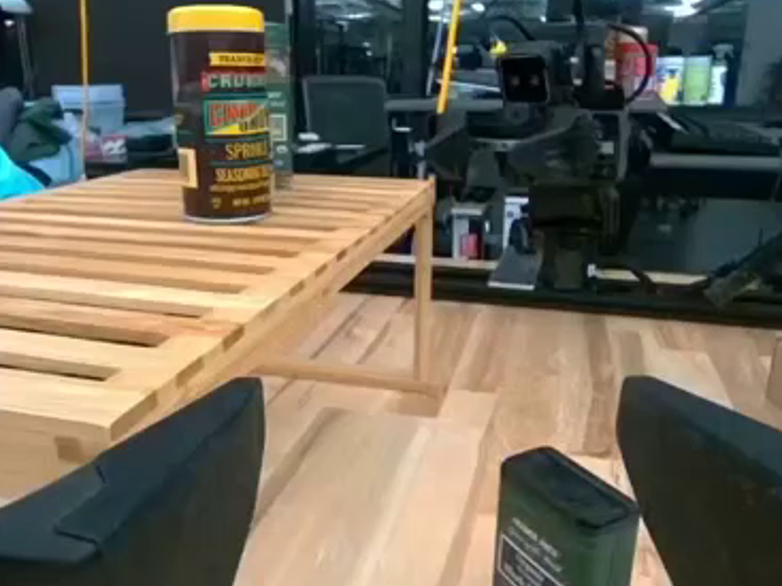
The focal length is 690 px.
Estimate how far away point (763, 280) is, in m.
0.698
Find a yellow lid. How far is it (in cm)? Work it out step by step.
Location: (188, 18)
Edges: (169, 19), (262, 17)
Apparent size = √((262 - 169)² + (19 - 17)²) = 93 px
True size ≈ 4.6 cm
Distance = focal length · true size / apparent size = 690 · 4.6 / 93 = 34.1 cm
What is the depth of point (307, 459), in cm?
47.7
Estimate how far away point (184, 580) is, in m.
0.071
